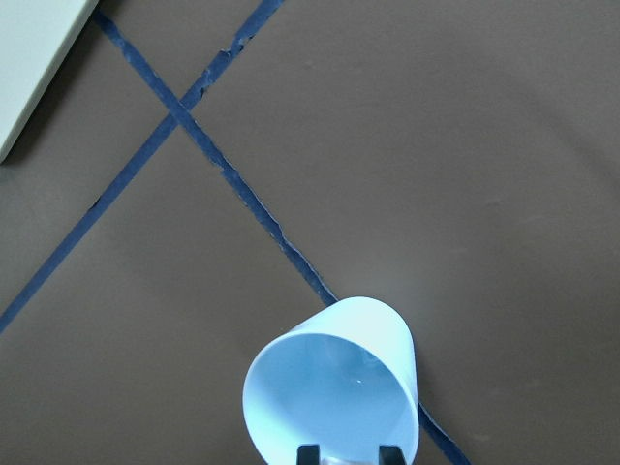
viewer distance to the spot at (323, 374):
0.254 m
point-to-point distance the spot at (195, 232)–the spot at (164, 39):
0.122 m
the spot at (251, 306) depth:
0.288 m
